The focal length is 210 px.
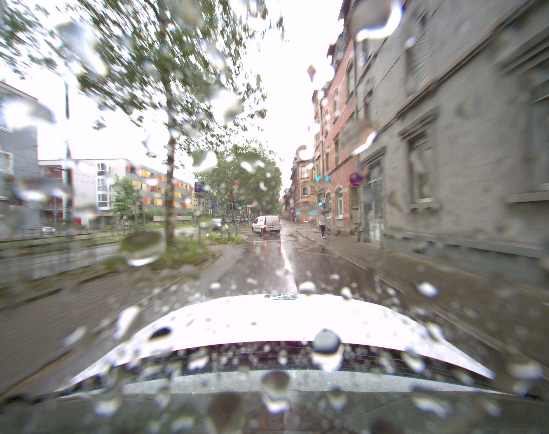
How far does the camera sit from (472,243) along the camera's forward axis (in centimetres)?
445

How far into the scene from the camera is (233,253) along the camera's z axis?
9045 millimetres

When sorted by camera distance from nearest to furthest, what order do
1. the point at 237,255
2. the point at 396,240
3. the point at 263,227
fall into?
the point at 396,240 → the point at 237,255 → the point at 263,227

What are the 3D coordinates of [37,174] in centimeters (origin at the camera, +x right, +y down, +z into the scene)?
(-2322, -390, 1981)

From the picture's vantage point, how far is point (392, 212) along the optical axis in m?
7.74

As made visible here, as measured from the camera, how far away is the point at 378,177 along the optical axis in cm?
905

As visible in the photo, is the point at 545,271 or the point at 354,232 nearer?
the point at 545,271

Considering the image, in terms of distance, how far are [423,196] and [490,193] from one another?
7.74 ft

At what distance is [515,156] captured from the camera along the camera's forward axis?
3.69 metres

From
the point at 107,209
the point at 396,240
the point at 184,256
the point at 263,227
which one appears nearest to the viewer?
the point at 184,256

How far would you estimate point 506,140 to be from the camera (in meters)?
3.87

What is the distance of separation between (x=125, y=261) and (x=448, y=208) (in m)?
8.80

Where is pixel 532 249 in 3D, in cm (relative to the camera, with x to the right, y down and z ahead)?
(420, 55, 339)

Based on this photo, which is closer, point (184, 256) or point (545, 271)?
point (545, 271)

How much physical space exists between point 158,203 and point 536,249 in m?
54.8

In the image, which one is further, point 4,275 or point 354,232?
point 354,232

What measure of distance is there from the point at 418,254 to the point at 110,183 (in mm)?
47043

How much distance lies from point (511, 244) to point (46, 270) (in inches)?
357

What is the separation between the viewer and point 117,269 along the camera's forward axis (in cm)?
541

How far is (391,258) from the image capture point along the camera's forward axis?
6431mm

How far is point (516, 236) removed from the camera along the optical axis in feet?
12.2

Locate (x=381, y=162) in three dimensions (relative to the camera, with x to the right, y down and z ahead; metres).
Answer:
(4.13, -2.11, 8.21)

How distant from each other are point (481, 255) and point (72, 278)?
8902mm
